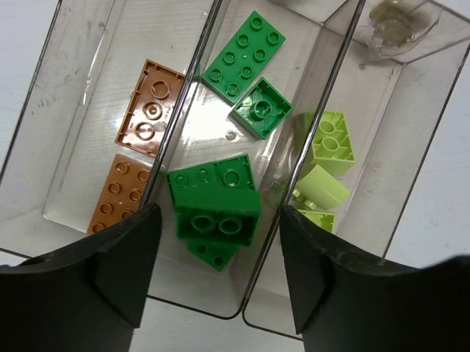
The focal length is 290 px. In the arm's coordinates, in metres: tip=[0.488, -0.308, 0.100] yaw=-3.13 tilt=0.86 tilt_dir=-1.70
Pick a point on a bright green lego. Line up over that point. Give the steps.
Bright green lego: pixel (255, 43)
Spot straight below the gripper: (207, 195)
Error right in the picture ≈ 0.033 m
Error up in the picture ≈ 0.114 m
Picture right, in the arm's axes = (cos(yaw), sin(yaw)) = (cos(-3.13), sin(-3.13)) = (-1.000, -0.012)
Picture up, in the arm's axes = (-sin(yaw), cos(yaw)) = (0.012, -1.000)
Move = error right × picture right + error up × picture up = 0.033 × (-1.000, -0.012) + 0.114 × (0.012, -1.000) = (-0.032, -0.114) m
New position = tip + move = (0.488, -0.308) + (-0.032, -0.114) = (0.456, -0.422) m
Length of the move = √((-0.032)² + (-0.114)²) = 0.118 m
Already lined up (within 0.02 m)? 0.118 ≥ 0.02, so no
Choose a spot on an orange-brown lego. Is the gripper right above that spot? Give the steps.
Orange-brown lego: pixel (150, 106)
Spot straight below the gripper: (207, 195)
Error right in the picture ≈ -0.042 m
Error up in the picture ≈ 0.066 m
Picture right, in the arm's axes = (cos(yaw), sin(yaw)) = (cos(-3.13), sin(-3.13)) = (-1.000, -0.012)
Picture up, in the arm's axes = (-sin(yaw), cos(yaw)) = (0.012, -1.000)
Move = error right × picture right + error up × picture up = -0.042 × (-1.000, -0.012) + 0.066 × (0.012, -1.000) = (0.043, -0.065) m
New position = tip + move = (0.488, -0.308) + (0.043, -0.065) = (0.531, -0.373) m
Length of the move = √(0.043² + (-0.065)²) = 0.078 m
Lined up (within 0.02 m)? 0.078 ≥ 0.02, so no
